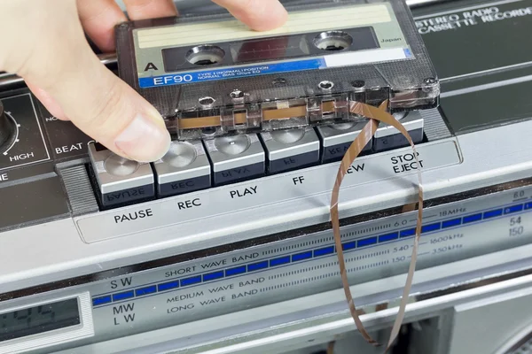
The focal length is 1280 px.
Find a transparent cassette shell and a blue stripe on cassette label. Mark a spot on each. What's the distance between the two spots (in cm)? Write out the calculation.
Transparent cassette shell: pixel (292, 111), depth ≈ 44.6 cm
Blue stripe on cassette label: pixel (279, 66), depth ≈ 45.7 cm
Offset across the image ≈ 1.7 cm
Depth offset = 45.7 - 44.6 = 1.1 cm
Distance = √(offset across the image² + depth offset²) = √(1.7² + 1.1²) = 2.0 cm
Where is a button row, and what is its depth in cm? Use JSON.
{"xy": [232, 159], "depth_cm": 43.5}
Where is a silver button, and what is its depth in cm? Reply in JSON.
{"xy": [120, 178], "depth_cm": 42.9}
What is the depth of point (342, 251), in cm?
45.3
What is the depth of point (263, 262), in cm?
44.7
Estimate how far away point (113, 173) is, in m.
0.43
